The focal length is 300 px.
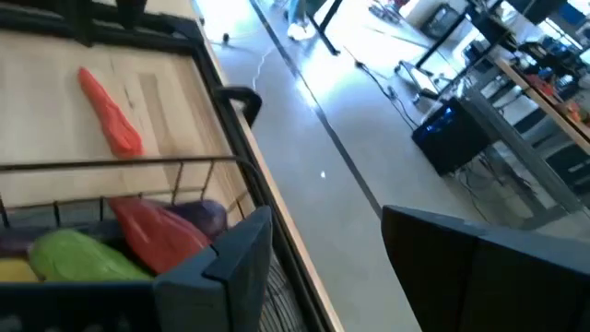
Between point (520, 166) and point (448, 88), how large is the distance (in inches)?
50.43

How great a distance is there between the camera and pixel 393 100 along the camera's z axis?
3.22 metres

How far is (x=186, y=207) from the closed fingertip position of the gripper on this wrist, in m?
0.17

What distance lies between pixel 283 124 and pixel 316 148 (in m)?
0.28

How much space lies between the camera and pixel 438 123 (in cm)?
270.7

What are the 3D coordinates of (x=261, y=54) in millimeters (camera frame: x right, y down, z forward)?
(-327, -928, 2475)

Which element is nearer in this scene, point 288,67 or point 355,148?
point 355,148

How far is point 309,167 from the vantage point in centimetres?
192.5

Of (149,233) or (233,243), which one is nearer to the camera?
(233,243)

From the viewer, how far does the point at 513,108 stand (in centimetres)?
298.7

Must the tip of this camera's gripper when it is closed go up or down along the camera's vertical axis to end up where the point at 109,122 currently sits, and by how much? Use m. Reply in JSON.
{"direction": "up", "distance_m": 0.070}

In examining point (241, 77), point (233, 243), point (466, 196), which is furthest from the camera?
point (466, 196)

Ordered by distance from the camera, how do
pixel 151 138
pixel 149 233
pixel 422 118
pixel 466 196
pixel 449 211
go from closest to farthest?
1. pixel 149 233
2. pixel 151 138
3. pixel 449 211
4. pixel 466 196
5. pixel 422 118

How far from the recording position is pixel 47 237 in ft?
0.55

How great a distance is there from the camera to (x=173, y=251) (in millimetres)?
206

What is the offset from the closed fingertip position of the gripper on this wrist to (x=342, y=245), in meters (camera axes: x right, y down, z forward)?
(0.220, 0.418, 1.546)

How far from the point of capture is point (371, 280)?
1.60 metres

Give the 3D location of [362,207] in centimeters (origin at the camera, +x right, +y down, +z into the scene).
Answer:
(40.1, 26.6, 193.7)

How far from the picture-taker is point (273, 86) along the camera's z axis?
90.11 inches

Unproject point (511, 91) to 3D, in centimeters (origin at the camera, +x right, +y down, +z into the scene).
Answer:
(210.6, -75.2, 296.7)

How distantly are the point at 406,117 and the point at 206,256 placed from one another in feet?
10.82

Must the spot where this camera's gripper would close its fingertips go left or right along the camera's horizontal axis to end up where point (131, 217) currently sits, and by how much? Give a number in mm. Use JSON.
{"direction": "left", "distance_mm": 125}

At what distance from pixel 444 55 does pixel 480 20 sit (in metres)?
1.19

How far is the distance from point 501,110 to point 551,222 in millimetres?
1157

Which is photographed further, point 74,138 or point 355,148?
point 355,148

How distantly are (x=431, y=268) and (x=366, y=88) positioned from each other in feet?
10.44

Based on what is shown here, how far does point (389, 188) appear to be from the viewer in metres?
2.21
